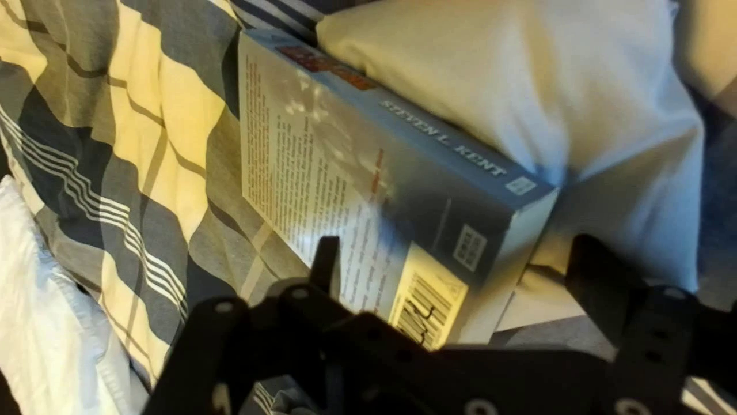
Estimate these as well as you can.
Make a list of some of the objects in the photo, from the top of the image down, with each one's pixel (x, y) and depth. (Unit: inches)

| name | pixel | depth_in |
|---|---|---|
| white pillow | [587, 96] | 5.3 |
| plaid blanket | [119, 127] | 16.0 |
| blue paperback book | [437, 229] | 6.0 |
| white cloth | [60, 354] | 21.8 |

